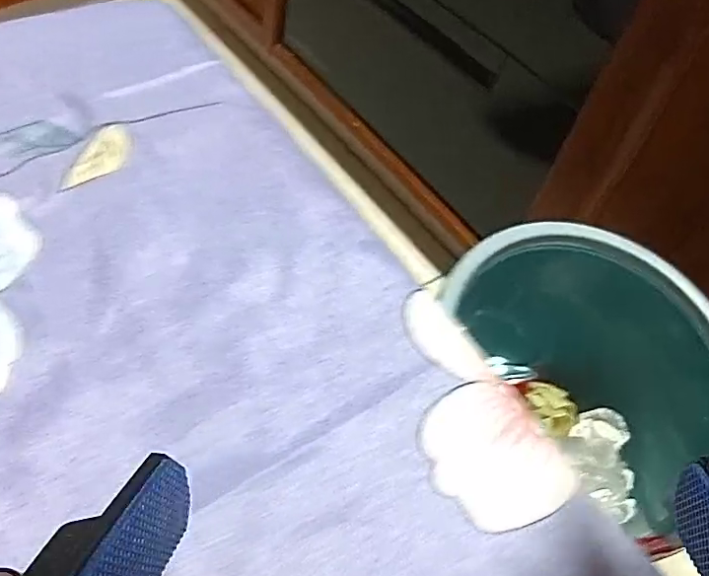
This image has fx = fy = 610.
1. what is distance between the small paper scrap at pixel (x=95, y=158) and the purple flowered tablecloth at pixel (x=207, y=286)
Roughly 10.9 centimeters
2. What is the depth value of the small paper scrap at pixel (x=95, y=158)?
Roughly 30.3 centimeters
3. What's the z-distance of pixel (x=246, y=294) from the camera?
Roughly 26.7 centimeters
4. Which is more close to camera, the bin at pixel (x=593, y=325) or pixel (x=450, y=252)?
The bin at pixel (x=593, y=325)
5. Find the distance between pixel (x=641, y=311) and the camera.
Roughly 42.5 centimeters
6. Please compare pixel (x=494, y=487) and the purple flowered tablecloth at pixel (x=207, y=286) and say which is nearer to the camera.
Pixel (x=494, y=487)
